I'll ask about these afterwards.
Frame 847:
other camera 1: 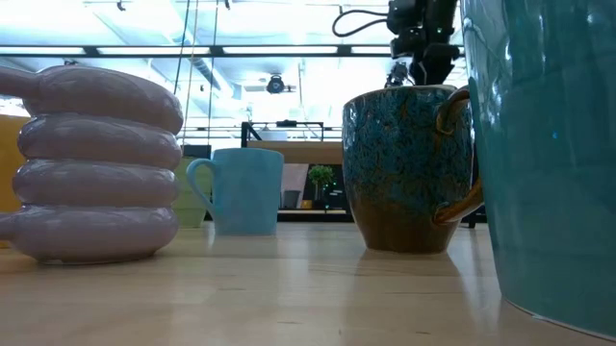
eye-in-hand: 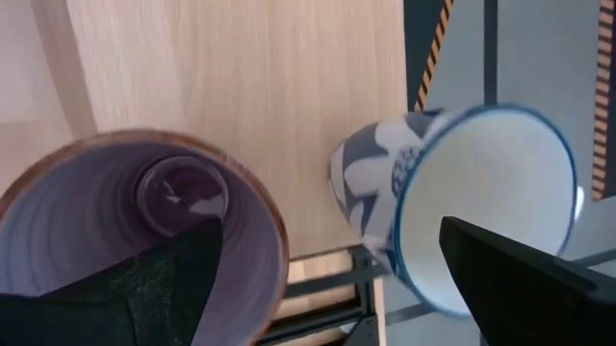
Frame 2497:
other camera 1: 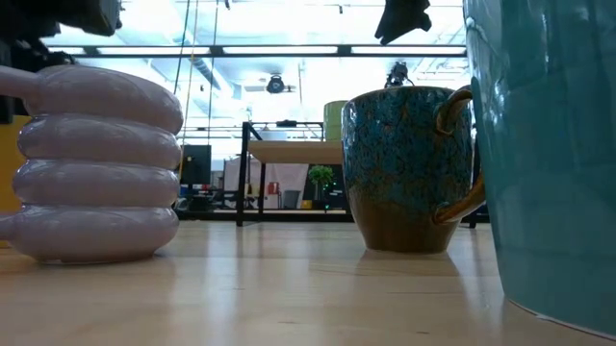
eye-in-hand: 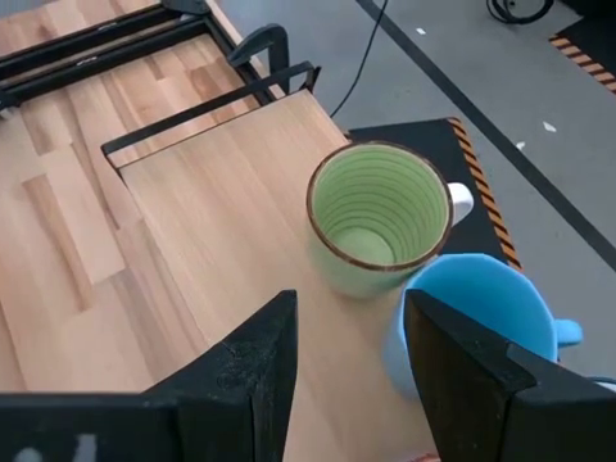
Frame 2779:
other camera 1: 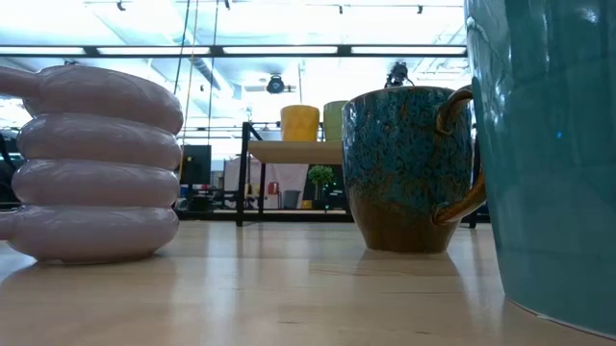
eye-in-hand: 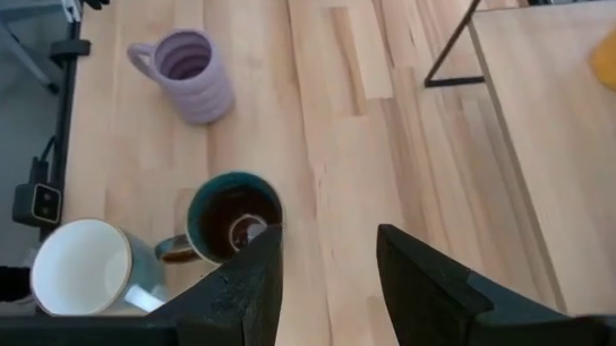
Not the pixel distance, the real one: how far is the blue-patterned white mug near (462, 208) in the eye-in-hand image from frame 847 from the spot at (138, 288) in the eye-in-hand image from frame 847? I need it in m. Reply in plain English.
Straight-line distance, the blue-patterned white mug near (462, 208) in the eye-in-hand image from frame 847 to the spot at (138, 288) in the eye-in-hand image from frame 847: 0.114 m.
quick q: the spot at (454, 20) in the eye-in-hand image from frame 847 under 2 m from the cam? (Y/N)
Y
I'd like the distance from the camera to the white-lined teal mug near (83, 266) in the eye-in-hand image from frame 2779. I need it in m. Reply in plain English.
From the lens, the white-lined teal mug near (83, 266) in the eye-in-hand image from frame 2779 is about 0.339 m away.
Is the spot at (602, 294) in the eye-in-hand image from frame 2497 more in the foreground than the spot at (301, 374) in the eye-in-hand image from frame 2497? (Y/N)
N
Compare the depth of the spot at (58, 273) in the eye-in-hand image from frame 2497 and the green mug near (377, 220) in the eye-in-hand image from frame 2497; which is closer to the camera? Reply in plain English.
The spot at (58, 273) in the eye-in-hand image from frame 2497 and the green mug near (377, 220) in the eye-in-hand image from frame 2497 differ in depth, and the closer of them is the green mug near (377, 220) in the eye-in-hand image from frame 2497.
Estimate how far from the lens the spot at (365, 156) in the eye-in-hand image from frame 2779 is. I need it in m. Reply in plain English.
Along the camera's viewing axis, the spot at (365, 156) in the eye-in-hand image from frame 2779 is 0.508 m out.
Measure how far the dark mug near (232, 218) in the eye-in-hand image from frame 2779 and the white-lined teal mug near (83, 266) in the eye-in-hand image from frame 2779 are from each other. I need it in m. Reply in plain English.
A straight line from the dark mug near (232, 218) in the eye-in-hand image from frame 2779 to the white-lined teal mug near (83, 266) in the eye-in-hand image from frame 2779 would be 0.166 m long.
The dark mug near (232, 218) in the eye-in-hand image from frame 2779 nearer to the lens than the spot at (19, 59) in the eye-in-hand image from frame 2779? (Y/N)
Y
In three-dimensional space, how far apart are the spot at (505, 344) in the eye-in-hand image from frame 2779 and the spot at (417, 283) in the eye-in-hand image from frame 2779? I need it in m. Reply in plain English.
Straight-line distance, the spot at (505, 344) in the eye-in-hand image from frame 2779 to the spot at (417, 283) in the eye-in-hand image from frame 2779: 0.027 m.
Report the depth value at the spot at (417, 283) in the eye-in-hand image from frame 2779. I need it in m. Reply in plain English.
The distance from the camera to the spot at (417, 283) in the eye-in-hand image from frame 2779 comes out to 0.078 m.
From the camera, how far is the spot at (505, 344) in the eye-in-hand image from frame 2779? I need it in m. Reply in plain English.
The z-distance from the camera to the spot at (505, 344) in the eye-in-hand image from frame 2779 is 0.051 m.
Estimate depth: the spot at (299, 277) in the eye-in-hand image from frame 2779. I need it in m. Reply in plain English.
In camera coordinates, the spot at (299, 277) in the eye-in-hand image from frame 2779 has a depth of 0.452 m.
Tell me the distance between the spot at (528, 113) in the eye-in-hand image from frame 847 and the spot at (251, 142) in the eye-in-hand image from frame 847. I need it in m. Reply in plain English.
The straight-line distance between the spot at (528, 113) in the eye-in-hand image from frame 847 and the spot at (251, 142) in the eye-in-hand image from frame 847 is 0.143 m.
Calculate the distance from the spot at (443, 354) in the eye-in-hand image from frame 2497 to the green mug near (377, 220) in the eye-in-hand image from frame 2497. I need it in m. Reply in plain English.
The direct distance between the spot at (443, 354) in the eye-in-hand image from frame 2497 and the green mug near (377, 220) in the eye-in-hand image from frame 2497 works out to 0.241 m.
